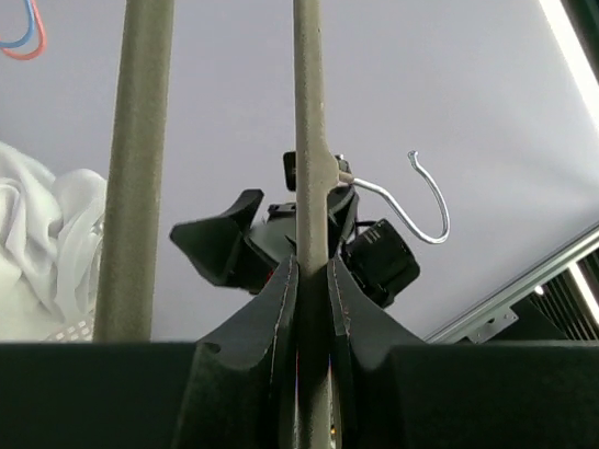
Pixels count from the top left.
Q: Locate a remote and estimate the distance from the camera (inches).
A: I'd need a view that shows the remote, and this one doesn't.
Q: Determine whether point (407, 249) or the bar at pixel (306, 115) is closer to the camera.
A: That's the bar at pixel (306, 115).
